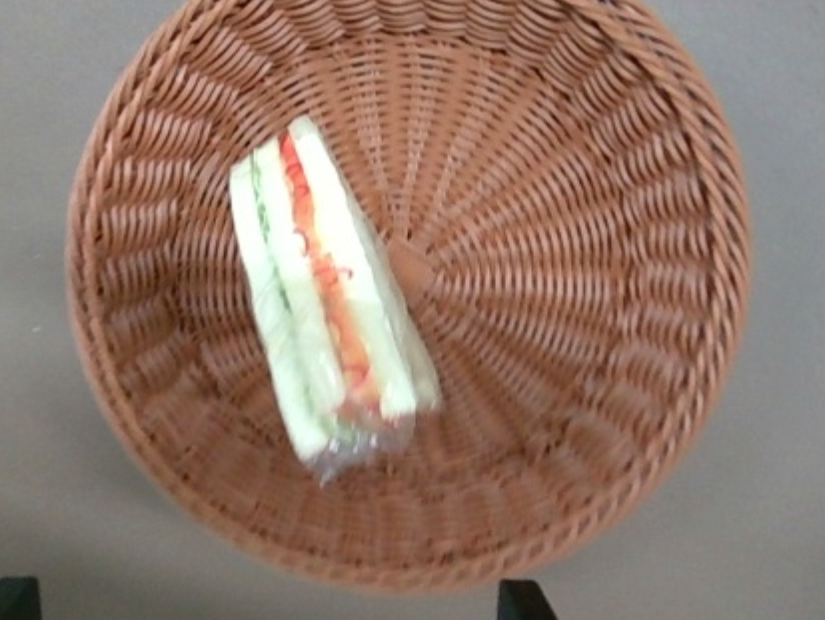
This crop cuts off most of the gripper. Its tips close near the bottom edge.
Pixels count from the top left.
how far till the fingertips are even with the basket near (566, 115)
21.2 cm
Up-down offset from the TCP line to the basket, per the wrist camera?
Up 12.3 cm
What lateral and vertical jog brings the TCP onto the line toward the sandwich?
Right 1.1 cm and up 4.5 cm
For alignment with the basket, what lateral step should the arm take?
Right 12.0 cm
